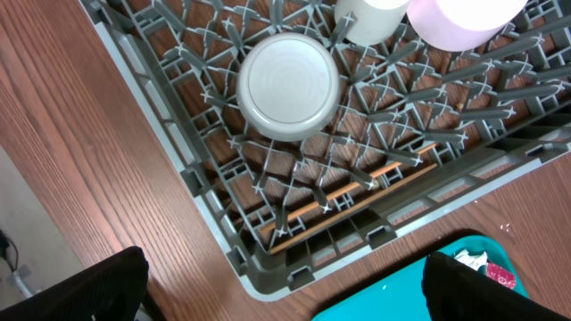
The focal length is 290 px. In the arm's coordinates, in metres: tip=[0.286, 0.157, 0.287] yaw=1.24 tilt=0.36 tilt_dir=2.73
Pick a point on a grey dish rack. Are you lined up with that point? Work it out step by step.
Grey dish rack: at (518, 146)
Spot straight below the gripper: (279, 164)
Error right in the picture ≈ 0.273 m
Error up in the picture ≈ 0.028 m
Picture right, in the arm's axes = (cos(yaw), sin(yaw)) = (cos(1.24), sin(1.24)) = (0.325, 0.946)
Picture up, in the arm's axes = (-sin(yaw), cos(yaw)) = (-0.946, 0.325)
Move = error right × picture right + error up × picture up = 0.273 × (0.325, 0.946) + 0.028 × (-0.946, 0.325) = (0.062, 0.267) m
New position = tip + move = (0.286, 0.157) + (0.062, 0.267) = (0.348, 0.424) m
Length of the move = √(0.062² + 0.267²) = 0.274 m
Lined up (within 0.02 m)? 0.274 ≥ 0.02, so no
